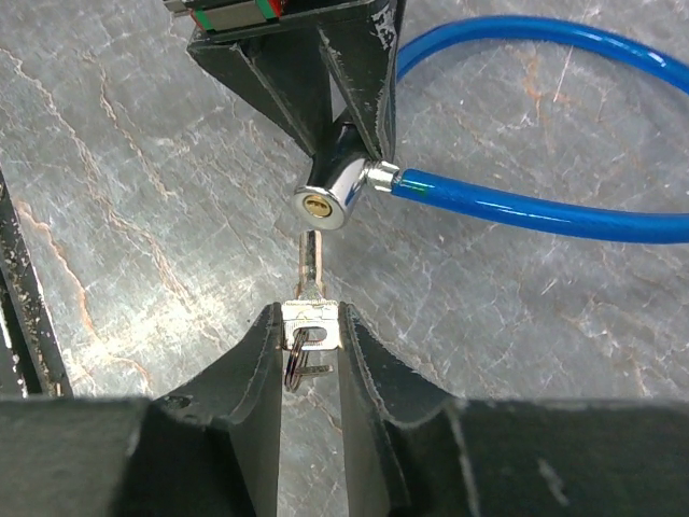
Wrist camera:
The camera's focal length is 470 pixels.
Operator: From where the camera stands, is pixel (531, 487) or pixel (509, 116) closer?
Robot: Pixel (531, 487)
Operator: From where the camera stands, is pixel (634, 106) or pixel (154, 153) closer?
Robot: Pixel (154, 153)
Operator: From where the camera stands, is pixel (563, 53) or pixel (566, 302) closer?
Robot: Pixel (566, 302)
